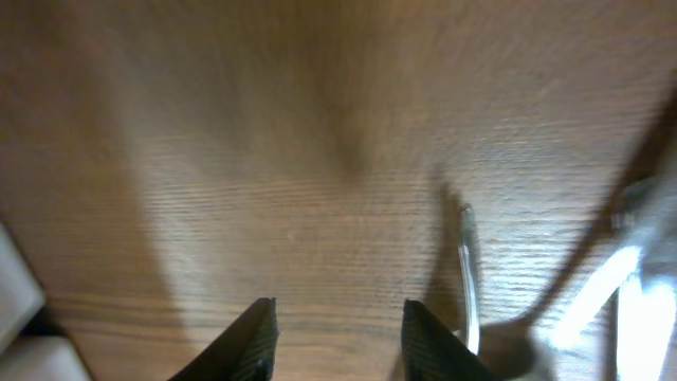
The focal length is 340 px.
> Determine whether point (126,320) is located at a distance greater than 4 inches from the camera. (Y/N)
Y
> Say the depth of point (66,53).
4.9 inches
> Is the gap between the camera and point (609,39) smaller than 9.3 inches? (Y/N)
Y
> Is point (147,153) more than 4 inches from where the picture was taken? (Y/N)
Y
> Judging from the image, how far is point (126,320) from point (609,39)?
9.0 inches
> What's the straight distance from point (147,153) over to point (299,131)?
2.5 inches
